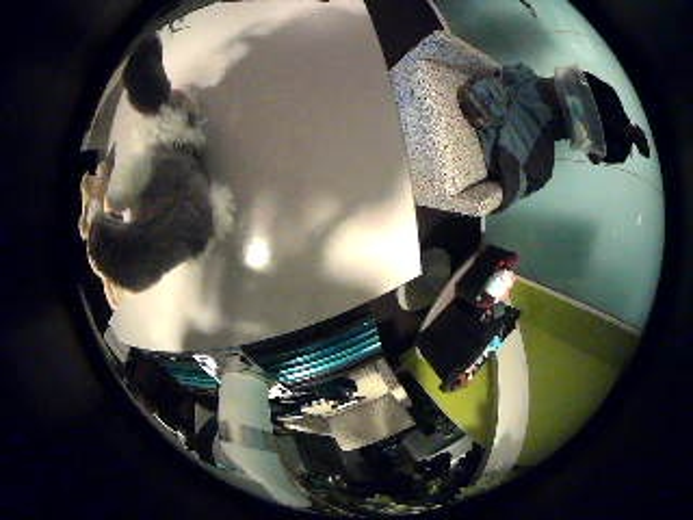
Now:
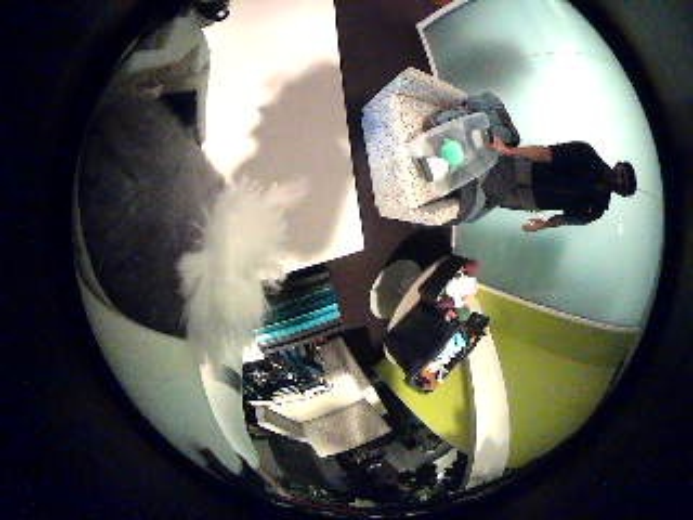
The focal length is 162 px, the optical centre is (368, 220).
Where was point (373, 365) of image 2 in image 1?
[399, 354]
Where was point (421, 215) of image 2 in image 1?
[461, 203]
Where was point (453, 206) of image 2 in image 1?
[495, 192]
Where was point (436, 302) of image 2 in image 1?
[475, 301]
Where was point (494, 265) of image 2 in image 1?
[527, 254]
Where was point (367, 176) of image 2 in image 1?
hidden
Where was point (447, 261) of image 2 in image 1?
[484, 253]
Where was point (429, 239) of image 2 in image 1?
[459, 224]
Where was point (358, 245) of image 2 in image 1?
[413, 270]
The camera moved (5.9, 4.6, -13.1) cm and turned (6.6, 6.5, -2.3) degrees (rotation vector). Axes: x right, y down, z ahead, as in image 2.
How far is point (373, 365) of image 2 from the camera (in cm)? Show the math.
In image 1: (399, 354)
Lens distortion: too large to triangulate
Depth ≈ 145.2 cm
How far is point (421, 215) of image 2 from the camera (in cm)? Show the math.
In image 1: (461, 203)
Lens distortion: too large to triangulate
Depth ≈ 81.0 cm
